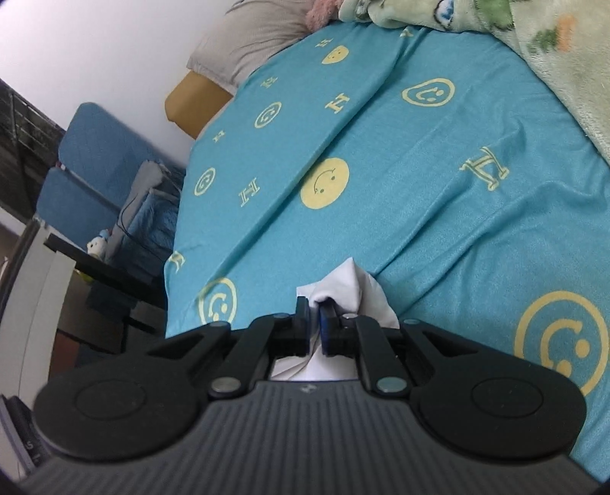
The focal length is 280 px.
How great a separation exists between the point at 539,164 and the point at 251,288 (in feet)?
1.08

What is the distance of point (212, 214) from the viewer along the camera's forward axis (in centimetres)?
47.9

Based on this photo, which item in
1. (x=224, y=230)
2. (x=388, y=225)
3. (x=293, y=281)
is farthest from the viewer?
(x=224, y=230)

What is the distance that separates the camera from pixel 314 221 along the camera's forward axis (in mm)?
306

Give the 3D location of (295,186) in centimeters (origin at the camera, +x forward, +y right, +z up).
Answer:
(34.9, -1.8, 6.3)

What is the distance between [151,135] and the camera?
1.09 m

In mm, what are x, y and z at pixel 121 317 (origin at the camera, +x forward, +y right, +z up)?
(1153, -942, -410)

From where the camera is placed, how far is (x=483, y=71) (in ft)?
0.87

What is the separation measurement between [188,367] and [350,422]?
41 millimetres

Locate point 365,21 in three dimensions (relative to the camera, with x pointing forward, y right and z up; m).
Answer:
(0.510, 0.131, 0.500)

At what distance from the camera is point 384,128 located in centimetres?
32.2

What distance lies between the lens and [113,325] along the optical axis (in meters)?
1.27

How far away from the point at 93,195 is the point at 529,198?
1.57m

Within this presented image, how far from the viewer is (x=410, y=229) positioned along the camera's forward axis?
0.22 m

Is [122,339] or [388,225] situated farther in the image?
[122,339]

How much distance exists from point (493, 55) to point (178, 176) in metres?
1.19

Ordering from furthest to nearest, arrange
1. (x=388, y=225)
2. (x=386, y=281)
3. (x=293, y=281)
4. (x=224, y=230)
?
(x=224, y=230), (x=293, y=281), (x=388, y=225), (x=386, y=281)

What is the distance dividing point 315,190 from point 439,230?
0.16m

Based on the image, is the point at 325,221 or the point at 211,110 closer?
the point at 325,221

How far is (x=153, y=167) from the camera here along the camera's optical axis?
3.400ft

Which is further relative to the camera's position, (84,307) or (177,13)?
(84,307)

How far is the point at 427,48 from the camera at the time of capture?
35.9 centimetres

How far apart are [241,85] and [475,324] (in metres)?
0.86
